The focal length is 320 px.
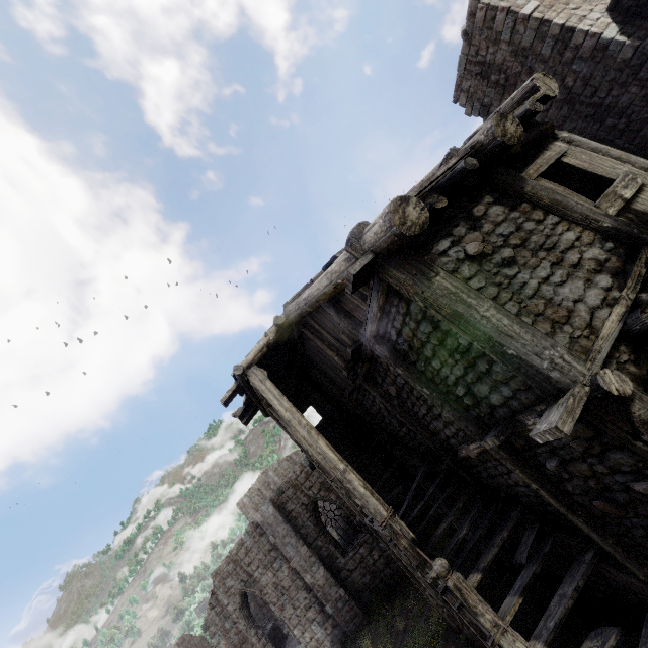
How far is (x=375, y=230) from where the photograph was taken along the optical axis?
171 inches

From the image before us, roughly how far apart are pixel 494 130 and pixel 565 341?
329cm

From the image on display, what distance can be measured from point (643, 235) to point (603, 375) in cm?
263

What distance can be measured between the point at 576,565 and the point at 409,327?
484 centimetres

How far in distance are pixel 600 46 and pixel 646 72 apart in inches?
67.8

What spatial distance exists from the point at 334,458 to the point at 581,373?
19.1 feet

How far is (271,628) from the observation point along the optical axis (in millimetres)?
21438

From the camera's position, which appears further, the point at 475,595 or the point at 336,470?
the point at 336,470

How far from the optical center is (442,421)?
22.3ft

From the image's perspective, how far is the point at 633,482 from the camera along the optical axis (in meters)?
3.80

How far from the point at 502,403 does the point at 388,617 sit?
15740mm

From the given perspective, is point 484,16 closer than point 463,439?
No

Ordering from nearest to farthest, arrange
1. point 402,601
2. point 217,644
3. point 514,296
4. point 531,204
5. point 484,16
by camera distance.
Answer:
point 514,296
point 531,204
point 484,16
point 402,601
point 217,644

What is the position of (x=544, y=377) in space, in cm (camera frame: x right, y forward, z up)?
(245, 360, -59)

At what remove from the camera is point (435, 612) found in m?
11.6

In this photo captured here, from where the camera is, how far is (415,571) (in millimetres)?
8688

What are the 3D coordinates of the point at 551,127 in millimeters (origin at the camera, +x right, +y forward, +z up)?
(4426, 6309, 3834)

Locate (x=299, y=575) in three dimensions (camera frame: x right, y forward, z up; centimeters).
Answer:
(-134, 1756, -1364)

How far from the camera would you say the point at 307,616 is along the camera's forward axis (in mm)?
17078

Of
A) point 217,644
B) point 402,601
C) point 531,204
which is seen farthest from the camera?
point 217,644

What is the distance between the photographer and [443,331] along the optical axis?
480 centimetres

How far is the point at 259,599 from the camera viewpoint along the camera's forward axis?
27.8 metres
